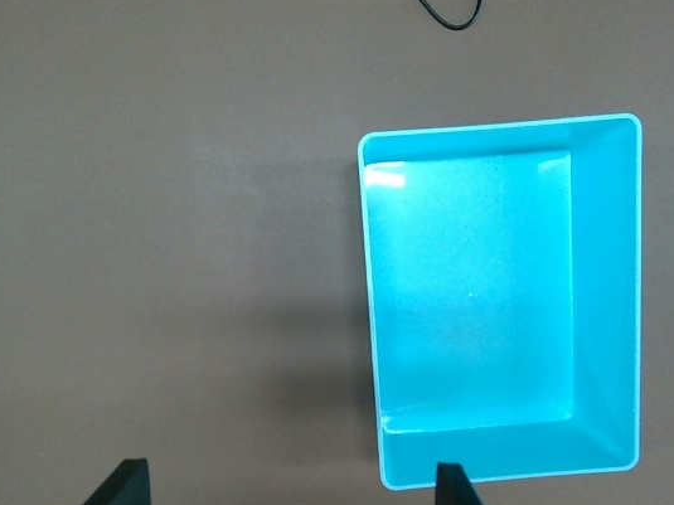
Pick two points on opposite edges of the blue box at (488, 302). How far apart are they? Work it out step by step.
Physical span ≈ 25.4 cm
Edge pixels: (369, 311), (640, 292)
Span in the image = √((640 − 369)² + (311 − 292)²) = 272 px
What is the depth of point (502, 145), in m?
0.475
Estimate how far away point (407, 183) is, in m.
0.512
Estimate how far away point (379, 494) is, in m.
0.550
